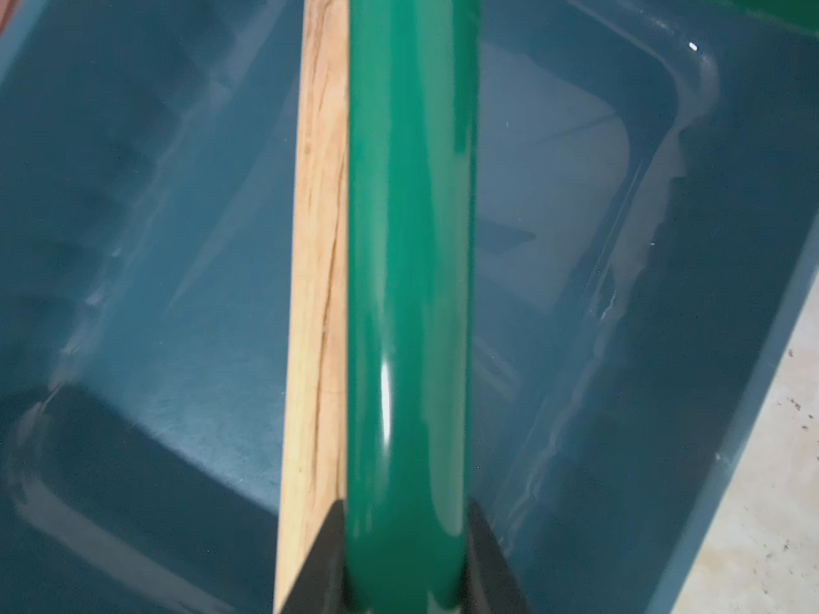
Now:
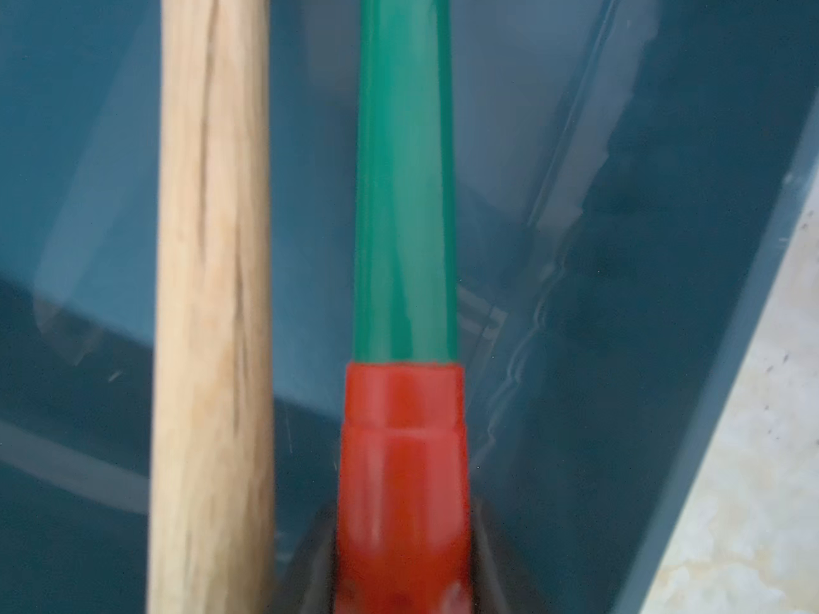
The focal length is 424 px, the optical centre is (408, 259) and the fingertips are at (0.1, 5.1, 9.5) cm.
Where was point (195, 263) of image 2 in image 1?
[309, 490]
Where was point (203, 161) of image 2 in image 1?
[317, 414]
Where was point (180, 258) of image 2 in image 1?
[299, 485]
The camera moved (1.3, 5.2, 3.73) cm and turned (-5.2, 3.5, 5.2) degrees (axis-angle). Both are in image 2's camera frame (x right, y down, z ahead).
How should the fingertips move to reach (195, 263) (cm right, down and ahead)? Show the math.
Match in image 1: (309, 490)
Lens distortion: small, but non-square pixels can throw off triangulation
Depth: about 8.2 cm
Right of the camera = (x - centre x) * depth / focal length = (195 - 408) * 8.2 / 424 = -4.1 cm
Down from the camera = (y - centre y) * depth / focal length = (263 - 259) * 8.2 / 424 = 0.1 cm
Offset = (right, down, depth) - fingertips = (-4.1, 0.1, 8.2) - (0.1, 5.1, 9.5) = (-4.2, -5.0, -1.3) cm
Would closing now pinch that exact spot? no
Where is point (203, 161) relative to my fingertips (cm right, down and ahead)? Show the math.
Match in image 1: (317, 414)
Lens distortion: small, but non-square pixels can throw off triangulation
Depth: about 8.4 cm
Right of the camera: about -4.1 cm
Down from the camera: about -1.8 cm
Offset = (right, down, depth) - fingertips = (-4.1, -1.8, 8.4) - (0.1, 5.1, 9.5) = (-4.2, -6.9, -1.1) cm
Would closing now pinch that exact spot? no
